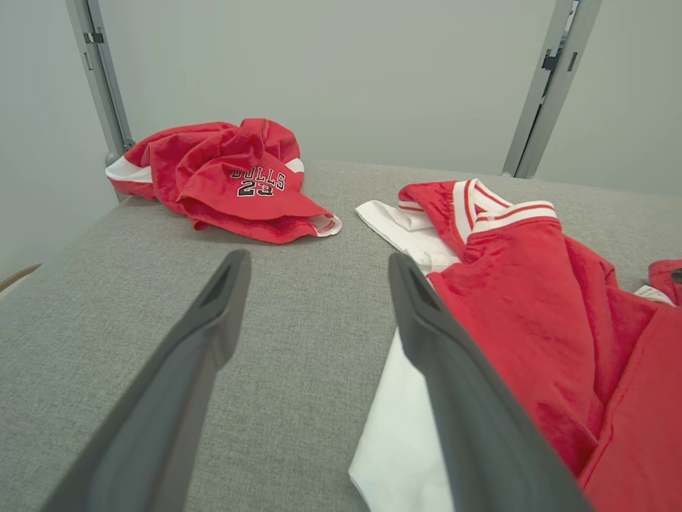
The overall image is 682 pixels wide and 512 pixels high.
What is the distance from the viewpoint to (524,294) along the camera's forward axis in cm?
23.8

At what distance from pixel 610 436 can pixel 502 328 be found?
0.240 ft

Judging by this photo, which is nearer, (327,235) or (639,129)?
(327,235)

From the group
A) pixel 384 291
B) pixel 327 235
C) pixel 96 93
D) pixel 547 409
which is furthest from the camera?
pixel 96 93

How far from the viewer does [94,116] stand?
2.299 ft

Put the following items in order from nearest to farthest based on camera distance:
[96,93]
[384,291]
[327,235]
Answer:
[384,291]
[327,235]
[96,93]

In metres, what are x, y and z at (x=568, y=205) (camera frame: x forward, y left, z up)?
(0.420, -0.262, 0.059)

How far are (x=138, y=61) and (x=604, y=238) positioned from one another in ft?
3.167

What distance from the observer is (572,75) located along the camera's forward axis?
2.338ft

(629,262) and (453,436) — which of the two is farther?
(629,262)

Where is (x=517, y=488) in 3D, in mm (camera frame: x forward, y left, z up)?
(55, -27, -35)

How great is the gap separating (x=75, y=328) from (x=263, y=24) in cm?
72.7

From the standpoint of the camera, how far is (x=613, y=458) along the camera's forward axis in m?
0.175

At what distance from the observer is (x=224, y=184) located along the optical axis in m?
0.337

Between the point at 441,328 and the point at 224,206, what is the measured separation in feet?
0.887

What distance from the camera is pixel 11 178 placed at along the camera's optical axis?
532 millimetres

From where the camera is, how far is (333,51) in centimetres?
72.9

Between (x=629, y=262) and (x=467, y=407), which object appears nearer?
(x=467, y=407)

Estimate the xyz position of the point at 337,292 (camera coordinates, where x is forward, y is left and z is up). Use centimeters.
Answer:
(27.4, 0.3, -2.8)

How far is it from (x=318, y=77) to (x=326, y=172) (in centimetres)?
41.7

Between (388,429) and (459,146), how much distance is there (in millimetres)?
755

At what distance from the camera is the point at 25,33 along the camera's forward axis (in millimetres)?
518

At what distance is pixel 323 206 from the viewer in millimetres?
378
